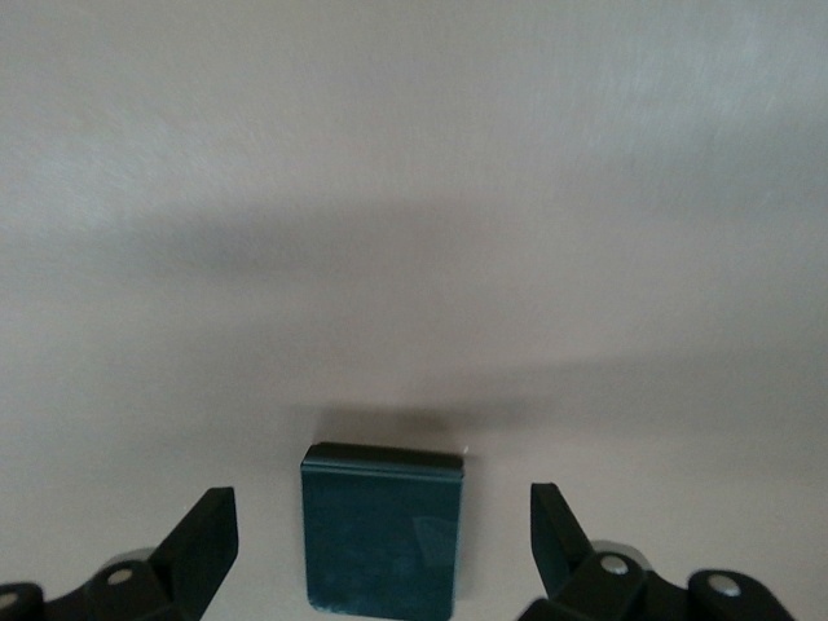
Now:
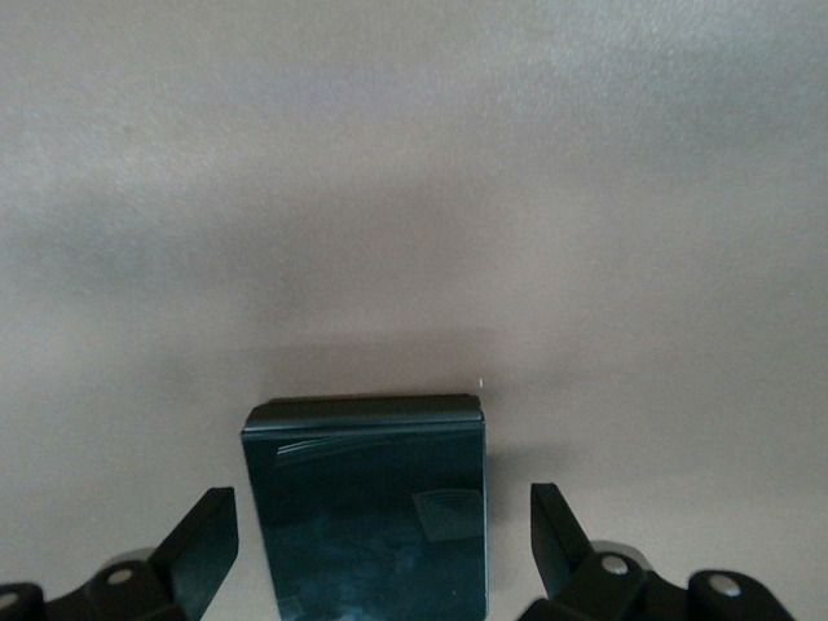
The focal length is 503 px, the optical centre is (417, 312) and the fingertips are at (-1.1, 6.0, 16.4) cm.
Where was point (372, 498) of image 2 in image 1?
[383, 519]
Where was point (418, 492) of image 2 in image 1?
[417, 517]
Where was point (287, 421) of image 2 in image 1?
[332, 460]
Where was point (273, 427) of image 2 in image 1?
[322, 463]
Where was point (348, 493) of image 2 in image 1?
[367, 514]
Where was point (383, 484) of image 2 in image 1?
[392, 510]
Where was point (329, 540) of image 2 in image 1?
[349, 545]
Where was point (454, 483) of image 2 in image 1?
[441, 514]
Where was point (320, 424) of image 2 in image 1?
[353, 465]
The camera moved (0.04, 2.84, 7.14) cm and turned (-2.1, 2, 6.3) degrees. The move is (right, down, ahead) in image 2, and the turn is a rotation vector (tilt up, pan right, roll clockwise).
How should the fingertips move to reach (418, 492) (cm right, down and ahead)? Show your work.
In image 1: (417, 517)
Lens distortion: small
Without the rotation = (417, 517) rotated by (2.1, -2, -6.3) degrees = (421, 496)
Parallax in y = 496 - 492 = 4 px, too small to triangulate
Depth ~ 15.2 cm
Right of the camera = (x - centre x) * depth / focal length = (418 - 417) * 15.2 / 503 = 0.0 cm
Down from the camera = (y - centre y) * depth / focal length = (492 - 312) * 15.2 / 503 = 5.4 cm
From the fingertips = (right, down, depth) - fingertips = (0.0, 5.4, 15.2) - (-1.1, 6.0, 16.4) = (1.1, -0.6, -1.2) cm
Between the fingers? yes
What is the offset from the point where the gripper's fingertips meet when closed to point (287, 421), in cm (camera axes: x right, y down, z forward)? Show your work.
In image 1: (332, 460)
Lens distortion: small
Without the rotation = (332, 460) rotated by (2.1, -2, -6.3) degrees = (331, 450)
Parallax in x = 331 - 287 = 44 px
Pixels from centre = 331 - 417 = -86 px
Depth = (focal length * move right - pixels from centre * move ahead) / parallax = (503 * 0.04 - (-86) * 7.14) / 44 = (20.12 - (-614.04)) / 44 = 634.16 / 44 = 14.4 cm
Right of the camera = (x - centre x) * depth / focal length = (287 - 417) * 14.4 / 503 = -3.7 cm
Down from the camera = (y - centre y) * depth / focal length = (421 - 312) * 14.4 / 503 = 3.1 cm
From the fingertips = (right, down, depth) - fingertips = (-3.7, 3.1, 14.4) - (-1.1, 6.0, 16.4) = (-2.6, -2.9, -2.0) cm
Between the fingers? no
